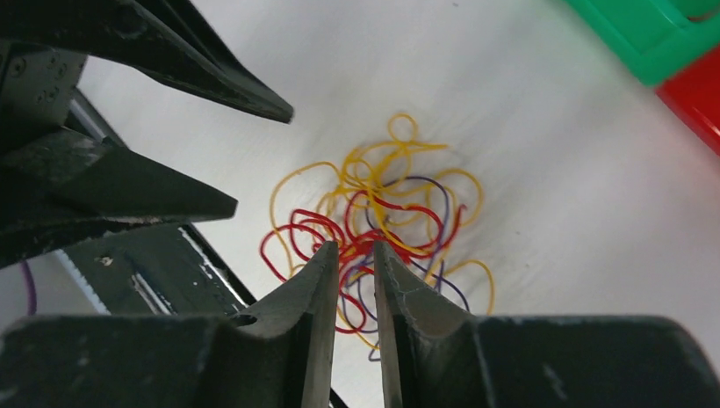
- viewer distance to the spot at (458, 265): 24 cm
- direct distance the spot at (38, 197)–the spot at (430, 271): 20 cm
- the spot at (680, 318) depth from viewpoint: 21 cm
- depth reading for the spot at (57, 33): 9 cm
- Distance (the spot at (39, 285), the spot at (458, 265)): 41 cm
